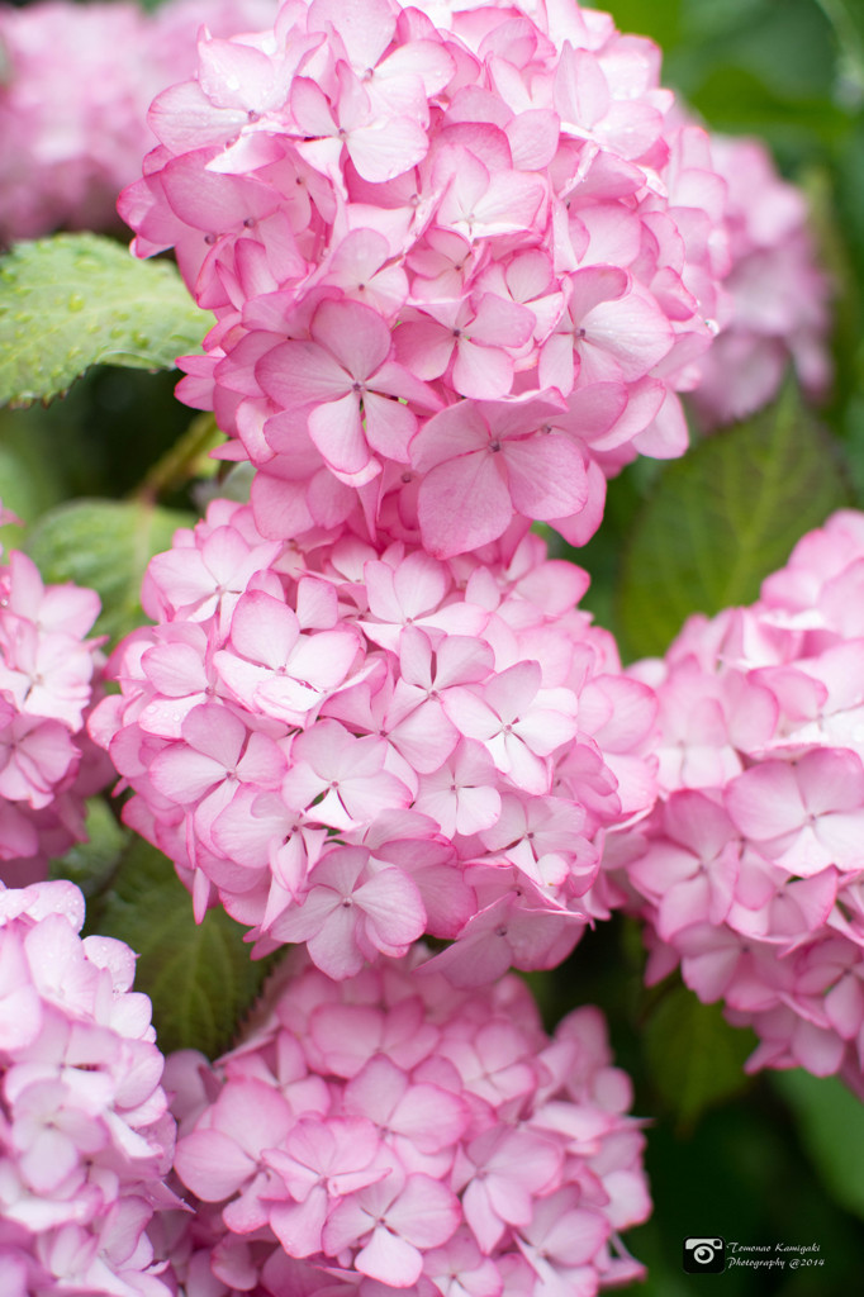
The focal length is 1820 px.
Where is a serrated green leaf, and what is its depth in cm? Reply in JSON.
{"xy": [724, 521], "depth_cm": 51.2}
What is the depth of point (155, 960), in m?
0.42
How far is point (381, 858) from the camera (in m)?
0.36
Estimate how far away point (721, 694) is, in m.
0.42
